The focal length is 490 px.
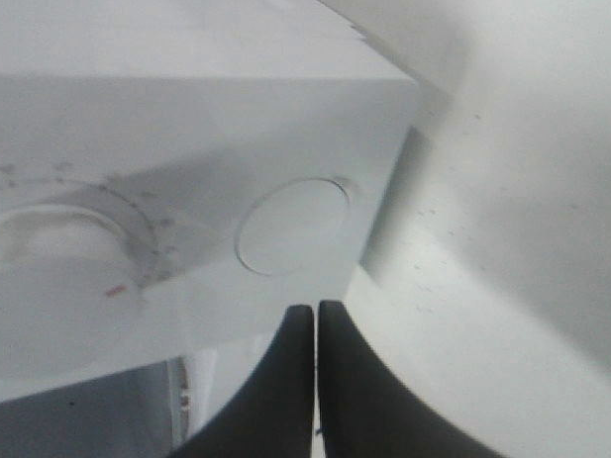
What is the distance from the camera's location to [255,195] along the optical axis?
12.4 centimetres

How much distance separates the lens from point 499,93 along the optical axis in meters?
0.125

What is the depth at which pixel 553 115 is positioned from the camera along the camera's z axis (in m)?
0.112

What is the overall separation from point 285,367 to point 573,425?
0.073 metres

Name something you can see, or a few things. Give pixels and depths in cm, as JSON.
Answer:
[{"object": "round white door button", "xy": [292, 226], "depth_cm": 13.7}]

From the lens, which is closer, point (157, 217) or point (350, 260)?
point (157, 217)

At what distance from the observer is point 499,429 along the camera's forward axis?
0.137 meters

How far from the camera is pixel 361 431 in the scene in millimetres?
69

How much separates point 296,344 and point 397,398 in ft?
0.080

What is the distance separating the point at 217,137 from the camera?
0.358 feet

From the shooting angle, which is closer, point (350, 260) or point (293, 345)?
point (293, 345)

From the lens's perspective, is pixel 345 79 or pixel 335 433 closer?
pixel 335 433

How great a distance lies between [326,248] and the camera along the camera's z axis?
0.150 m

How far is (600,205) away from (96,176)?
0.104 metres

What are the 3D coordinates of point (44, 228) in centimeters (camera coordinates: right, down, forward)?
(-5.1, 0.0, 9.7)

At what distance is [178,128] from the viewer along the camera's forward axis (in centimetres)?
10.3

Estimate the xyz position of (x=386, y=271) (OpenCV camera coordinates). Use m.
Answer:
(0.029, 0.015, 0.179)
